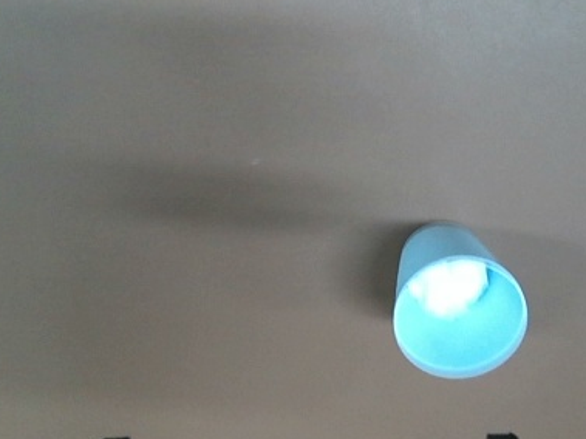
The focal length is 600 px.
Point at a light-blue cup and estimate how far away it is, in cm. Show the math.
Pixel: (459, 342)
Endpoints: (460, 226), (460, 377)
Size in pixels = 377 - 226 = 151 px
Real size: about 9.8 cm
Distance = focal length * real size / size in pixels = 600 * 9.8 / 151 = 38.9 cm
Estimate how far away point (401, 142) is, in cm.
39.0
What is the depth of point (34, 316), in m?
0.44
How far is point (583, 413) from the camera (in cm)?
46.8
